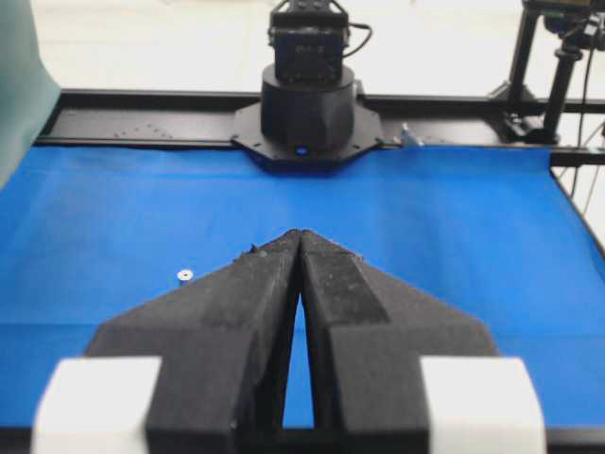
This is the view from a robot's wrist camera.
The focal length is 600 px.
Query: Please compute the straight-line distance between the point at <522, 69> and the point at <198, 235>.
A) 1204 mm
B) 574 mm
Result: B)
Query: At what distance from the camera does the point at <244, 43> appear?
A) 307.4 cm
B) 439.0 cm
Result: A)
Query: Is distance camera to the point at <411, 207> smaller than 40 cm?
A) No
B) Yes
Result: A)
